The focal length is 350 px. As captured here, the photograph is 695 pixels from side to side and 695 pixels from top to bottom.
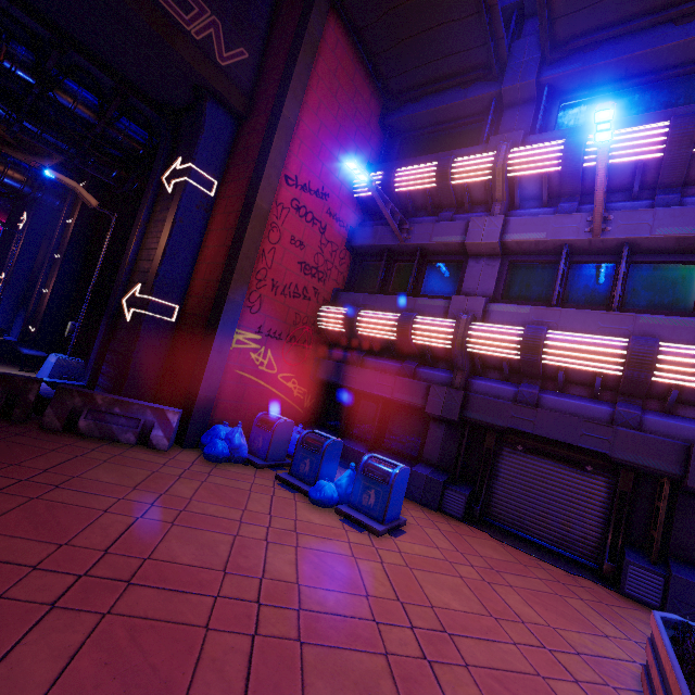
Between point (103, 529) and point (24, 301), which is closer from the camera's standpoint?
point (103, 529)

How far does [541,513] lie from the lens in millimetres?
7801

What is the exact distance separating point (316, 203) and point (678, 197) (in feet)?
28.5

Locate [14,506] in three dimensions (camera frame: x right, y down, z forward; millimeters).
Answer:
(-4104, 1962, 4285)

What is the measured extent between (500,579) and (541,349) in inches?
176

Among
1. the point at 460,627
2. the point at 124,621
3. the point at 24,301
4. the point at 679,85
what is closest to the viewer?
the point at 124,621

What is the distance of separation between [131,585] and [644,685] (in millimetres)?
5554

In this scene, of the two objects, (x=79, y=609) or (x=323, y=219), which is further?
(x=323, y=219)

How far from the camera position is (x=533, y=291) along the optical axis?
9.04 m

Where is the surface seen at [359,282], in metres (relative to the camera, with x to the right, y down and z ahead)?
(0.44, -2.30, 12.34)

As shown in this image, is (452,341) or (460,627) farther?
(452,341)

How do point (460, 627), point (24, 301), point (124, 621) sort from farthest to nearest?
point (24, 301) → point (460, 627) → point (124, 621)

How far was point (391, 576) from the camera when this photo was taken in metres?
4.96

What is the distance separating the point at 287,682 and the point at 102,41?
44.4ft

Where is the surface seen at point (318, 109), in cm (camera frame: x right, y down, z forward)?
(-84, -695, 1012)

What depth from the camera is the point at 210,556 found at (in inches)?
170

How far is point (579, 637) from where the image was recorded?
15.2 ft

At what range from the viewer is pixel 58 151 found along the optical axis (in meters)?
11.4

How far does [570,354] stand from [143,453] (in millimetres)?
9090

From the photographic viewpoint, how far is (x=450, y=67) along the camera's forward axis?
10656 mm

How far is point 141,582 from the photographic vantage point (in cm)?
357

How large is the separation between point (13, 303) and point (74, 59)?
1639 centimetres

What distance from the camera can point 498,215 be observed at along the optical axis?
30.0 ft
